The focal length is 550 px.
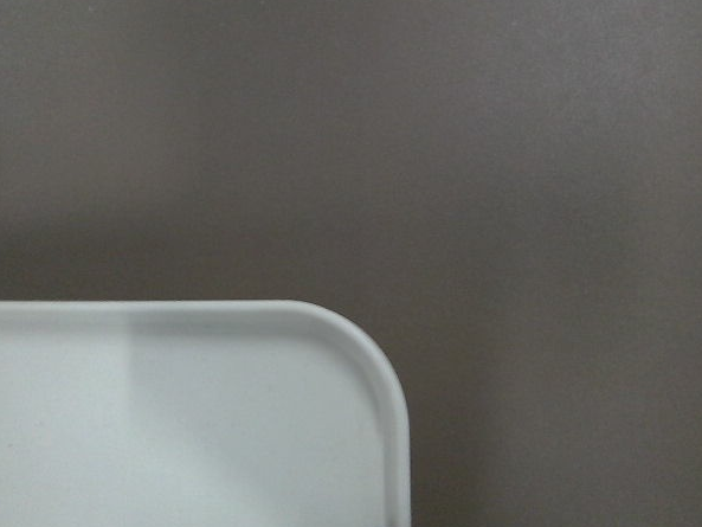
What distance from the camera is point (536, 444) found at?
23.3 centimetres

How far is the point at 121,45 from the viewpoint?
27.9 cm

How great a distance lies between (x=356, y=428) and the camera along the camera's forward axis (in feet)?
0.521

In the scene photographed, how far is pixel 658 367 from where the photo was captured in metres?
0.228

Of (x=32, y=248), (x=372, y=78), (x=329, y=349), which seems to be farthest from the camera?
(x=32, y=248)

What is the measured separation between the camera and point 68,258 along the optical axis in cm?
27.6

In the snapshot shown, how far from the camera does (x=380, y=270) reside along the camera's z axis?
24.9 cm

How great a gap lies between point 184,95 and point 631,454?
10.29 inches

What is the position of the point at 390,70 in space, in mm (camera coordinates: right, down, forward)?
(18, -90, 255)

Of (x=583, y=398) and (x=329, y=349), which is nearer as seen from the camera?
(x=329, y=349)

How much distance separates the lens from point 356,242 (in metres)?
0.252

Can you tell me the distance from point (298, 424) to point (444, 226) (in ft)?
0.404

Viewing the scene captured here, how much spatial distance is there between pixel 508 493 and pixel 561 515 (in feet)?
0.077

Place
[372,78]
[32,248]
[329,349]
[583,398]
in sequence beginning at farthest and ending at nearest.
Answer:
[32,248]
[372,78]
[583,398]
[329,349]

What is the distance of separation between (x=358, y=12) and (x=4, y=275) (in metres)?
0.222

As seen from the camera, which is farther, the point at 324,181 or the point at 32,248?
the point at 32,248

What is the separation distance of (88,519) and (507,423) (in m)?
0.163

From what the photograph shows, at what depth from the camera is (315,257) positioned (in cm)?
25.5

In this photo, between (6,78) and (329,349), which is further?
(6,78)

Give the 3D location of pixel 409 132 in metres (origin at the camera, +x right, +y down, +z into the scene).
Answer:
(0.027, -0.060, 0.251)

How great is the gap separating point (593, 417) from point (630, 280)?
0.060 meters

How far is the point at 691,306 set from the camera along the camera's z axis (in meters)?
0.227

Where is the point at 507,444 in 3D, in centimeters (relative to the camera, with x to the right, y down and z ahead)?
(6.7, 7.8, 23.5)
